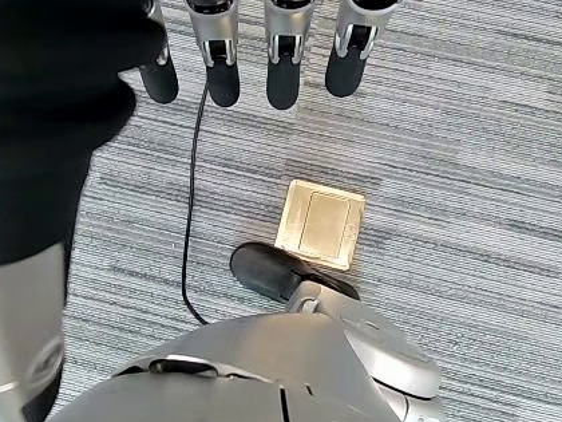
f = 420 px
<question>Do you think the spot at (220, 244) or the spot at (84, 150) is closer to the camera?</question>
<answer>The spot at (84, 150)</answer>
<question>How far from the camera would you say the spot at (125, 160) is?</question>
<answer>585 millimetres</answer>
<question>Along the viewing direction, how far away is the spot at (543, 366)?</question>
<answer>610 millimetres</answer>
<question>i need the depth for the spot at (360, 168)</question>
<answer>597 millimetres</answer>
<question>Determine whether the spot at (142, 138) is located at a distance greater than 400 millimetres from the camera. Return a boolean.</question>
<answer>True</answer>
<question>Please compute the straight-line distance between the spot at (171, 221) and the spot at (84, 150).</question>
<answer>542 millimetres</answer>
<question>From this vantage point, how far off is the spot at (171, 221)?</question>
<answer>586 millimetres</answer>
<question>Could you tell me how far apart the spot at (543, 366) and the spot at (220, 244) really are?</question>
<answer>469 millimetres</answer>
